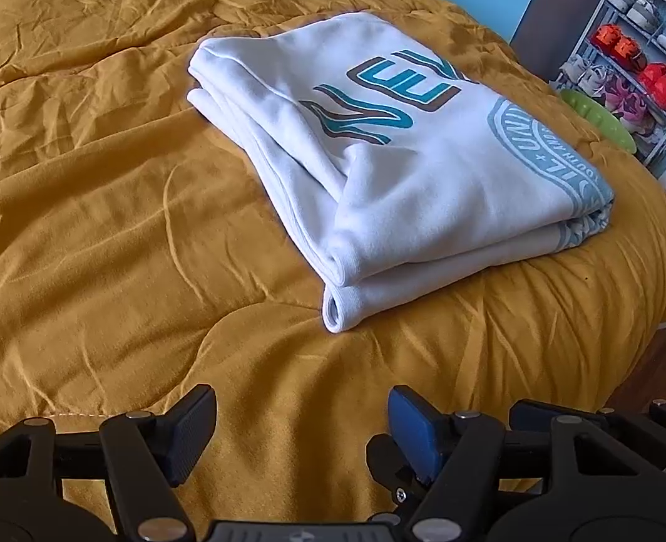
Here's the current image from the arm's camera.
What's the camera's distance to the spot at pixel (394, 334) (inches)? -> 8.8
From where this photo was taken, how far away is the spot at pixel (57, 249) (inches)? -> 8.6
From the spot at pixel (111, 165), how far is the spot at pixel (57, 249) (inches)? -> 2.9
